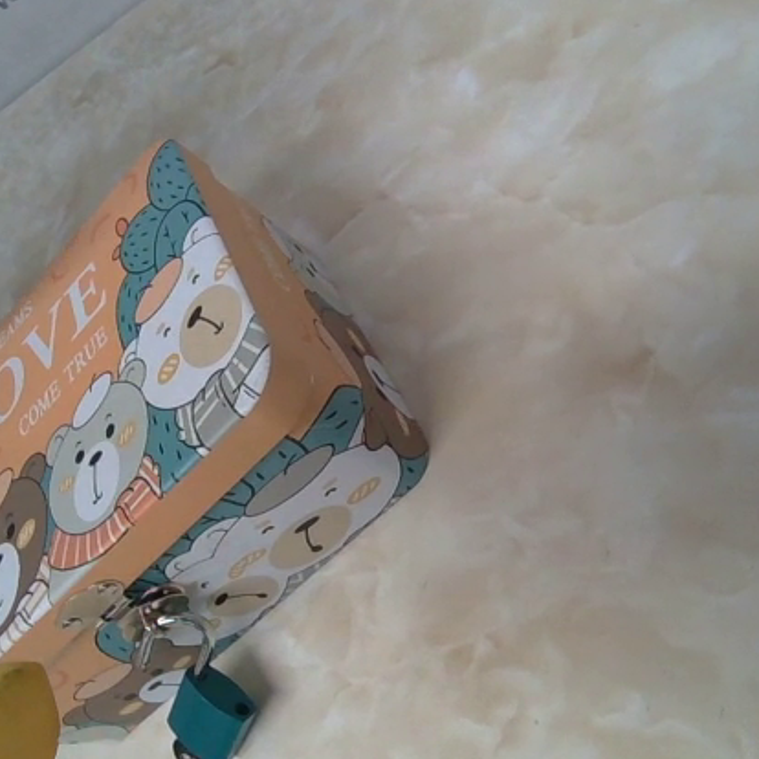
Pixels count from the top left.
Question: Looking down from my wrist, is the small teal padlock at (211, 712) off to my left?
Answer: Yes

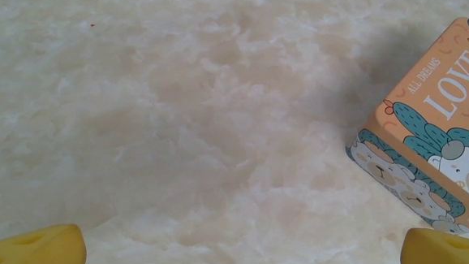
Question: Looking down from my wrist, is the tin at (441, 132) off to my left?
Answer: No

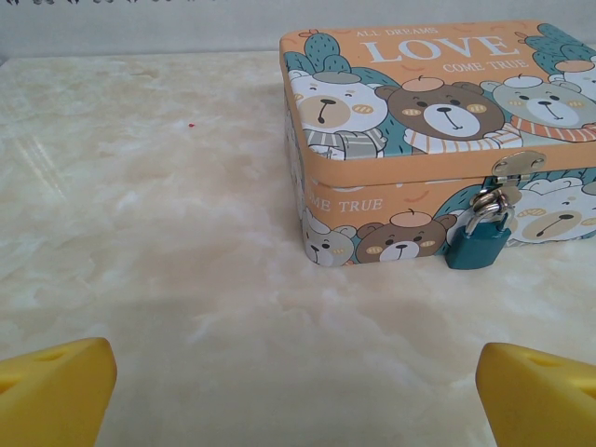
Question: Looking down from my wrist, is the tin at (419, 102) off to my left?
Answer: No

